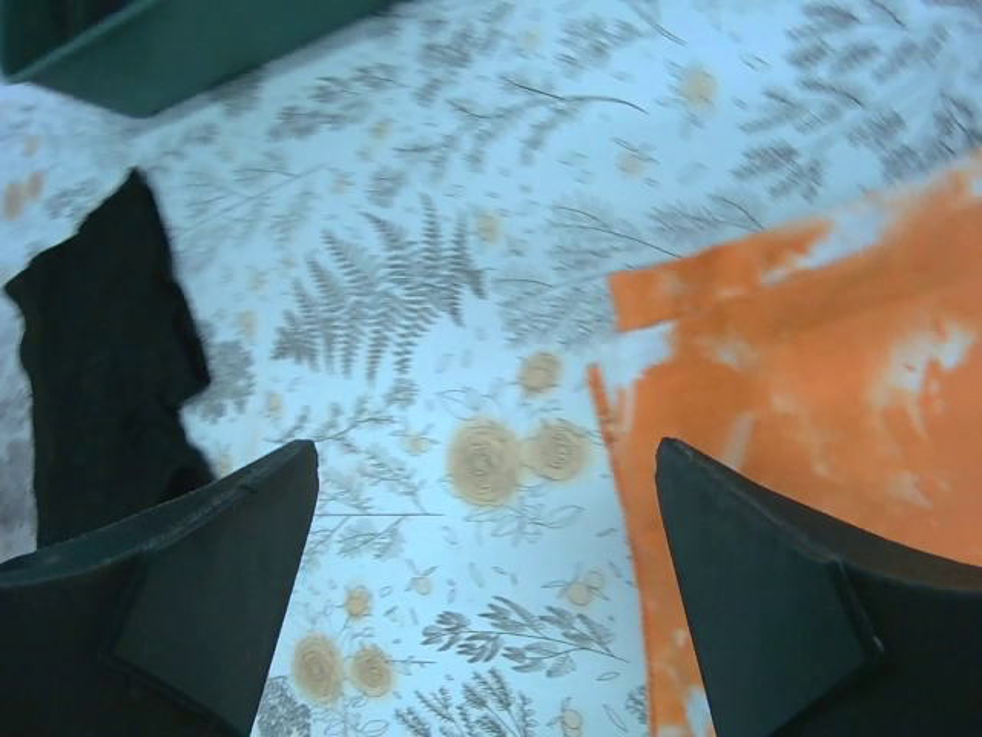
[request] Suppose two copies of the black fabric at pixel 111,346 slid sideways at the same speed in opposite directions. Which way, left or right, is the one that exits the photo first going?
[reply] left
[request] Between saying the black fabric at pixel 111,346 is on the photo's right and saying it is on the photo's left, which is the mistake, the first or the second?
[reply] the first
